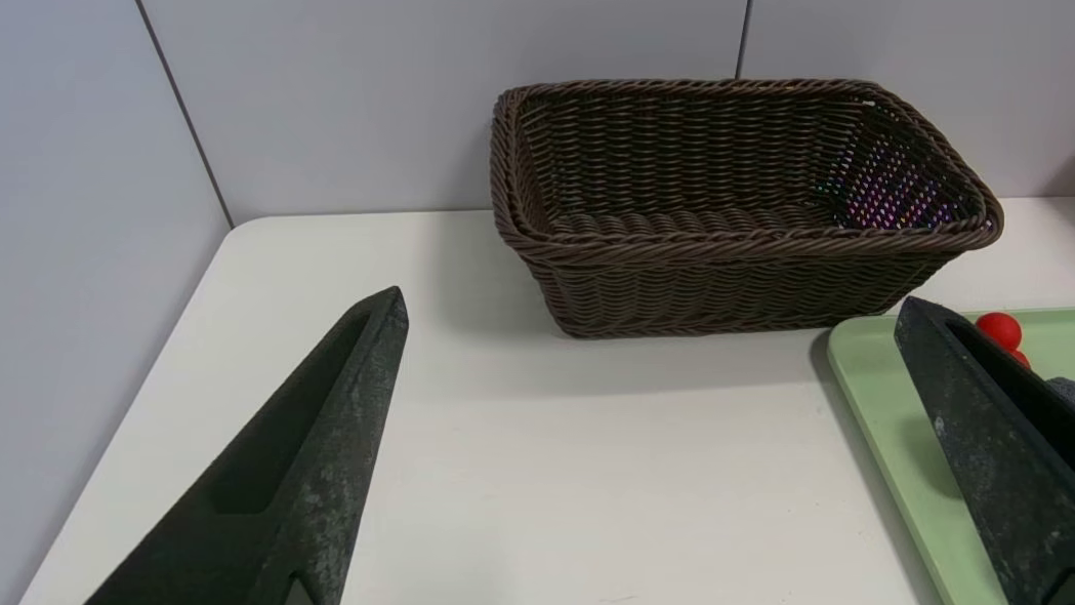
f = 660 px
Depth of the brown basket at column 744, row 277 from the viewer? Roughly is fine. 15 inches
